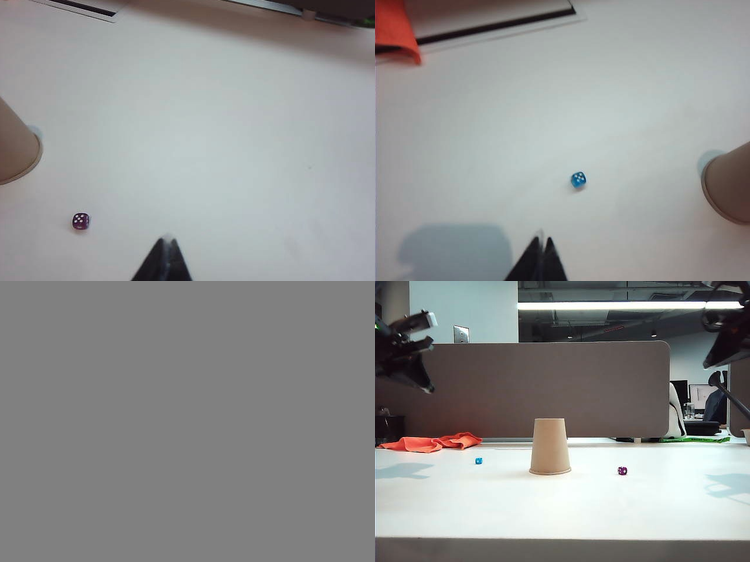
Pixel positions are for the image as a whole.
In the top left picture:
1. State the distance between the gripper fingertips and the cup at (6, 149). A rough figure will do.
26 centimeters
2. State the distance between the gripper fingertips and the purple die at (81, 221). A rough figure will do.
21 centimeters
